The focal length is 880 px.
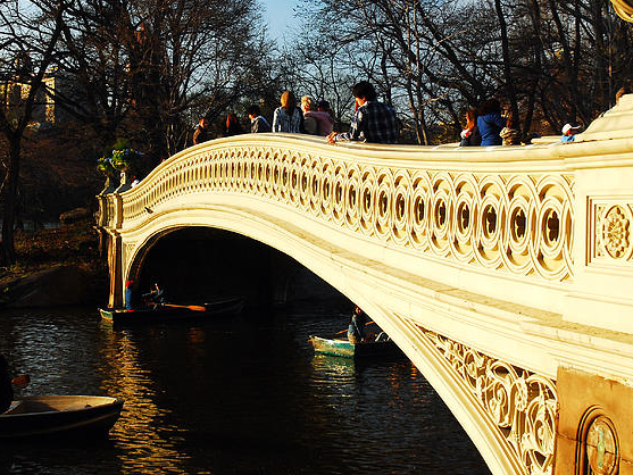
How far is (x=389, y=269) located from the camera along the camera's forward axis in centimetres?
684

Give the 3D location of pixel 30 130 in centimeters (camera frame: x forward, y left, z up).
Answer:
(3325, 1097, 412)

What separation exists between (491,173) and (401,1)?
17.9 m

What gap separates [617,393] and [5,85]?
90.7ft

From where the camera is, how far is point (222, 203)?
1367 cm

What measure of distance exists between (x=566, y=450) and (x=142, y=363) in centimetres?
1414

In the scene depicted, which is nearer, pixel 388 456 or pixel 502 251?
pixel 502 251

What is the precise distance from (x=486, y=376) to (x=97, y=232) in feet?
82.0

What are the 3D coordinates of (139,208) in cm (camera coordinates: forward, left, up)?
(2085, 423, 69)

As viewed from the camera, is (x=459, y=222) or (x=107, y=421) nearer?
(x=459, y=222)

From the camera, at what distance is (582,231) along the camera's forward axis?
3963 millimetres

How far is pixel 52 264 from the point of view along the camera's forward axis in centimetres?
2694

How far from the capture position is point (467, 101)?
22.9 meters

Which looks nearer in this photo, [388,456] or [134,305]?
[388,456]

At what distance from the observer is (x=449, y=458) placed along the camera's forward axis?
11.1 meters

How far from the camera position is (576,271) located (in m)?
4.00

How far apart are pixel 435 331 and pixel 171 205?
1214 cm

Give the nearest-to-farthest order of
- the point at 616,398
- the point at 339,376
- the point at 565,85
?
the point at 616,398
the point at 339,376
the point at 565,85

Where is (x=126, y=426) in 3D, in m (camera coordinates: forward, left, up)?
(12.94, 2.81, -2.80)

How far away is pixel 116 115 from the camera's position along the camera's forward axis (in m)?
27.0

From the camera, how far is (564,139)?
5.33 meters

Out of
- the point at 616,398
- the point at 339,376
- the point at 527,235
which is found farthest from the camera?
the point at 339,376

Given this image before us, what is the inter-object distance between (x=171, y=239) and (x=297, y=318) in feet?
14.7
